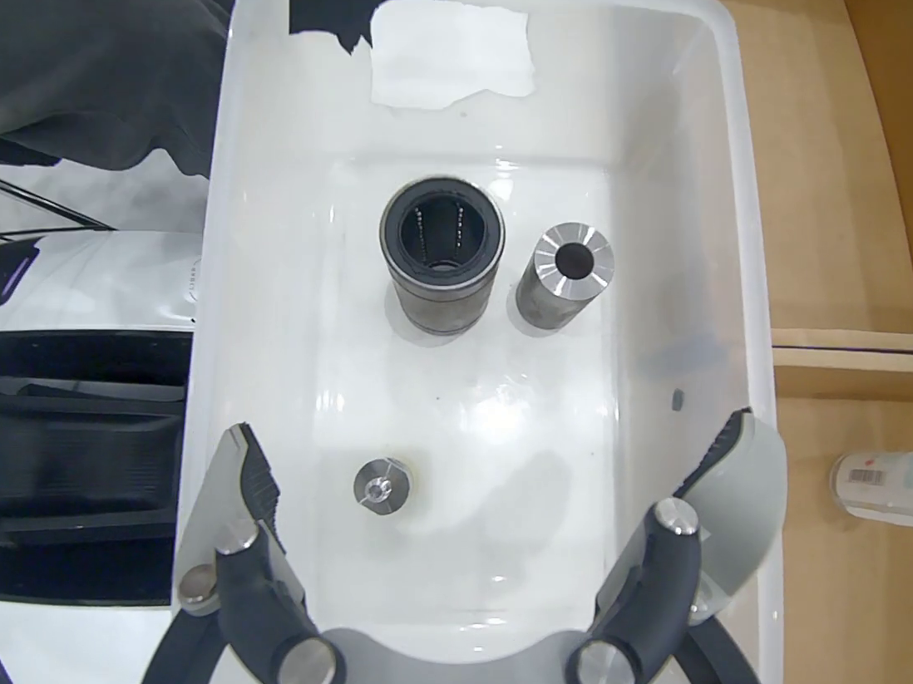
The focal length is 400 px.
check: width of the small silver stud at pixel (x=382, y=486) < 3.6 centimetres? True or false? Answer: True
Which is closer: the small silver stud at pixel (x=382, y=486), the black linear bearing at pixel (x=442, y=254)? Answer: The small silver stud is closer.
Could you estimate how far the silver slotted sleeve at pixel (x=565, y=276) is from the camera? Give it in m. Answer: About 0.192 metres.
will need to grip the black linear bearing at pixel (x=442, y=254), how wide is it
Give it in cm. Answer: It measures about 4.7 centimetres.
